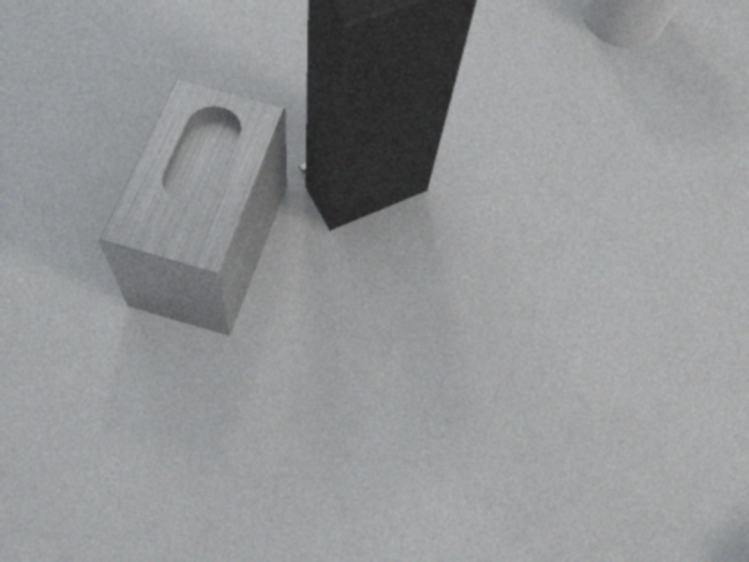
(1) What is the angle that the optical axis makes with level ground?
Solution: 64 degrees.
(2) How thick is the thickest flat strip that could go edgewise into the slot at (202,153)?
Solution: 1.7 centimeters.
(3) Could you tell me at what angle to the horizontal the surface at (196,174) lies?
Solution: 0 degrees.
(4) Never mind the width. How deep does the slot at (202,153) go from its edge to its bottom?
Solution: 0.5 centimeters.
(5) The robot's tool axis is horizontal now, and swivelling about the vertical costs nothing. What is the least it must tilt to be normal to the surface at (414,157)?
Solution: 0 degrees.
